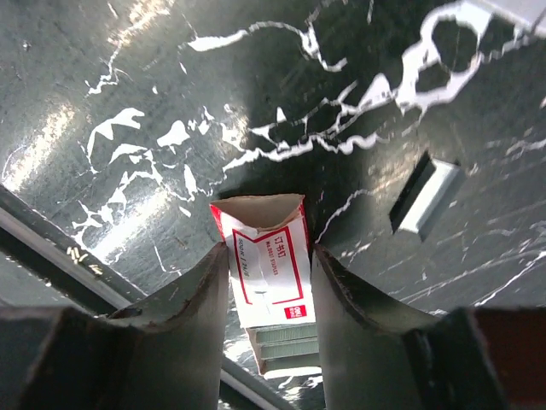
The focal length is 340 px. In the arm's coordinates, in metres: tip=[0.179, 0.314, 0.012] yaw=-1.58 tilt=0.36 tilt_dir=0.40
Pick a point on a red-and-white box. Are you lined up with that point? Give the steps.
Red-and-white box: at (262, 228)
Where the gripper would land: (272, 252)
Gap right in the picture ≈ -0.002 m
Gap up in the picture ≈ 0.019 m
Picture right, in the arm's axes = (cos(yaw), sin(yaw)) = (cos(-1.58), sin(-1.58)) = (-0.009, -1.000)
Picture up, in the arm's axes = (-sin(yaw), cos(yaw)) = (1.000, -0.009)
Move = gap right × picture right + gap up × picture up = -0.002 × (-0.009, -1.000) + 0.019 × (1.000, -0.009) = (0.019, 0.002) m
New position = tip + move = (0.179, 0.314) + (0.019, 0.002) = (0.198, 0.316) m
Length of the move = √(0.019² + 0.002²) = 0.019 m
Lined up (within 0.02 m)? 0.019 < 0.02, so yes
